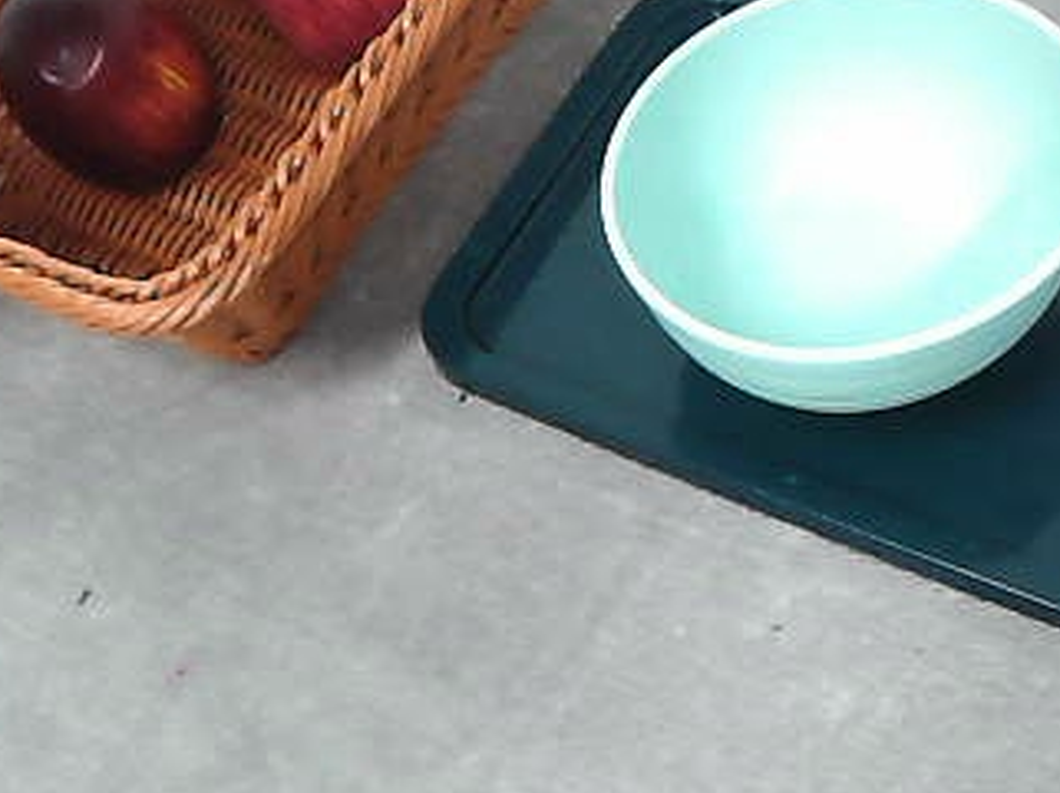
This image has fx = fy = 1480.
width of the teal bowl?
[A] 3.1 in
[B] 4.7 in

B

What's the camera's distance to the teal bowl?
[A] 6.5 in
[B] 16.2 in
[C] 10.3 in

B

